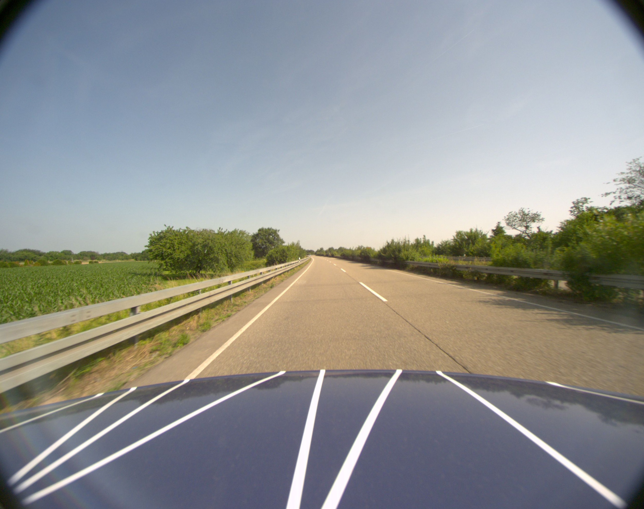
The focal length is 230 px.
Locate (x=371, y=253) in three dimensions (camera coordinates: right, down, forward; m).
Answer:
(7.09, -0.51, 33.15)

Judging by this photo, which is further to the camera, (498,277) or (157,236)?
(157,236)

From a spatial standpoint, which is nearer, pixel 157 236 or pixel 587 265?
pixel 587 265

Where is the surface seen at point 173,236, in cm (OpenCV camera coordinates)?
(-2312, -314, 3497)

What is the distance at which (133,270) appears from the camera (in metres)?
44.3

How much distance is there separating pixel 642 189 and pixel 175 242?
190 feet

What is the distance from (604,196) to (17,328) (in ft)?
172

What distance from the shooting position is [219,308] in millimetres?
7082

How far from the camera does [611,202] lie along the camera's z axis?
2667 centimetres

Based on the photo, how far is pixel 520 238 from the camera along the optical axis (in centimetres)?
4175

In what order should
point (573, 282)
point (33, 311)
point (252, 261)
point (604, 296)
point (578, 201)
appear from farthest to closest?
point (252, 261) > point (578, 201) > point (33, 311) > point (573, 282) > point (604, 296)

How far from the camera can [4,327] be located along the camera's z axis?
9868 millimetres

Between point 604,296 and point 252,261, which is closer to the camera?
point 604,296

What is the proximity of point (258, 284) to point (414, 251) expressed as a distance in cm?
1503

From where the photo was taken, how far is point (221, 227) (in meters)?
41.1

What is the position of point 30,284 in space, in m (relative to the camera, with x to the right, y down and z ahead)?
(-28.35, 2.66, 21.93)

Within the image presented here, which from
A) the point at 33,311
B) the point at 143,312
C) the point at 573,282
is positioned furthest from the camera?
the point at 33,311

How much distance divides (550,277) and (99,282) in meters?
34.6

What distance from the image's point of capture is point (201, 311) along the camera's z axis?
5283 mm

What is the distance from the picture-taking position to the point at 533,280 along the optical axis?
7.85 m

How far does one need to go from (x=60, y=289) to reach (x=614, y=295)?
3343 cm

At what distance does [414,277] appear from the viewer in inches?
549

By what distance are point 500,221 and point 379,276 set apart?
44.7 m
